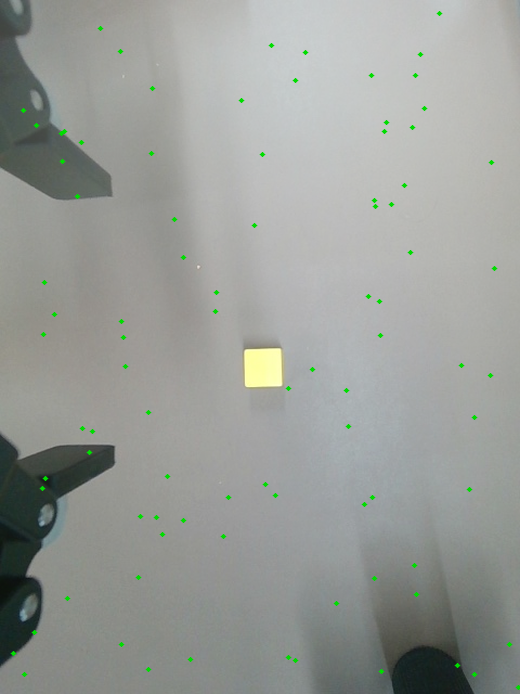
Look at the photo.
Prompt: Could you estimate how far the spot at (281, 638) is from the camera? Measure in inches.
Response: 23.2 in

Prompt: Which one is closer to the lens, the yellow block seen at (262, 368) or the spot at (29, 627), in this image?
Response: the spot at (29, 627)

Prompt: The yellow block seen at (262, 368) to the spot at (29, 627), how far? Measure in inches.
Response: 18.6 in

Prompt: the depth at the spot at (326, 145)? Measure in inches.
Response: 23.3 in

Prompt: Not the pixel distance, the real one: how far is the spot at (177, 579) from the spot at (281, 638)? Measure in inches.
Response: 6.6 in

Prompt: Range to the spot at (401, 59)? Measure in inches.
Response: 22.8 in

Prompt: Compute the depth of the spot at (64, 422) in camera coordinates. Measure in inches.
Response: 25.1 in

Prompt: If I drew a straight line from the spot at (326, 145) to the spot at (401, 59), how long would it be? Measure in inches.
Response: 6.1 in

